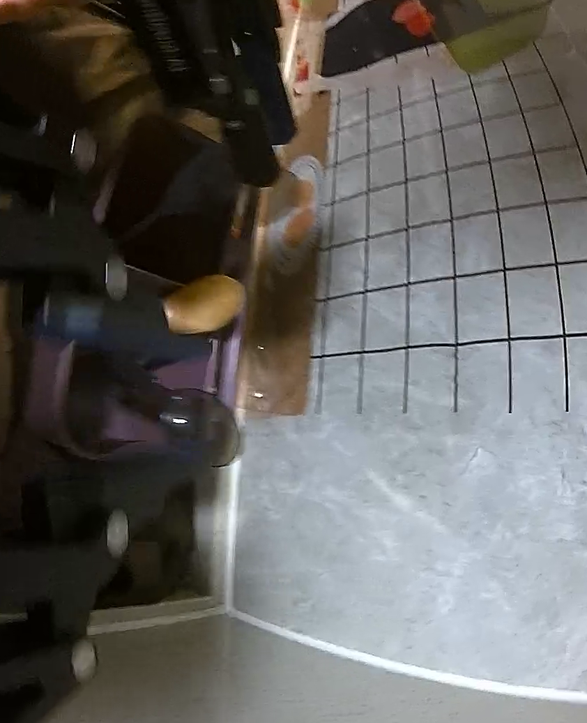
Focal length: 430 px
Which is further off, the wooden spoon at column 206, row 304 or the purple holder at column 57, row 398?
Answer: The wooden spoon
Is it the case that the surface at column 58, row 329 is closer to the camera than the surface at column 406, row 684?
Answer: Yes
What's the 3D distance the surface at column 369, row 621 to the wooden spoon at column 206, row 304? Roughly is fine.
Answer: 199 millimeters
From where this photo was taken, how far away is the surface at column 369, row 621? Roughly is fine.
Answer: 214 millimeters
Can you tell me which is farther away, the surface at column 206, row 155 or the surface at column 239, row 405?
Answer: The surface at column 239, row 405
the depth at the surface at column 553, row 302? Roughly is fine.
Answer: 194 millimeters
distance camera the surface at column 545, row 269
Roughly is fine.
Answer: 200 millimeters
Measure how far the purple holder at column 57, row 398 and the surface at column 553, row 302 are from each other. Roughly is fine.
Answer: 245 millimeters
